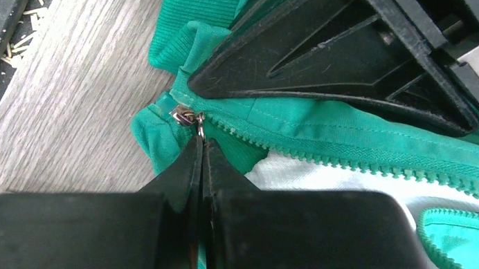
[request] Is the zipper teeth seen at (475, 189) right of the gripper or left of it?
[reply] right
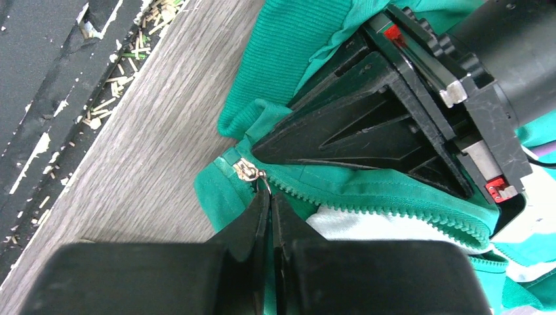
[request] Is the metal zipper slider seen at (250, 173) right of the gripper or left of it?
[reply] left
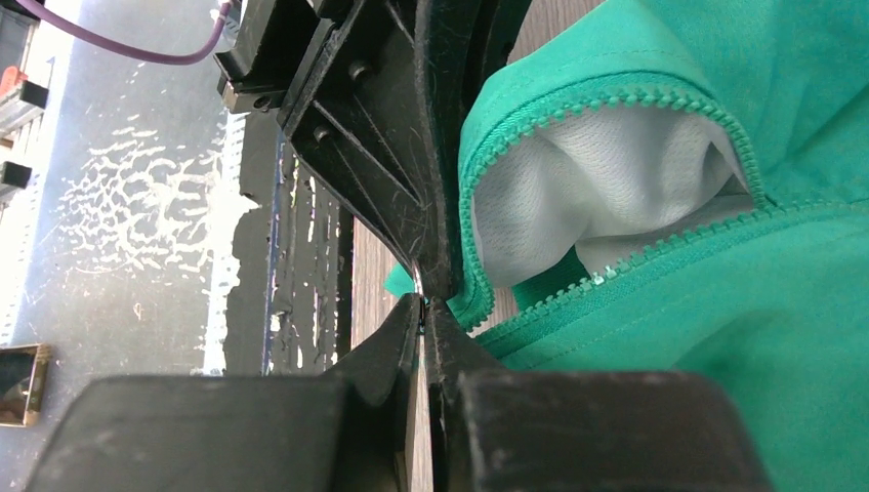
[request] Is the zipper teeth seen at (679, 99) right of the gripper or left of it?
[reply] right
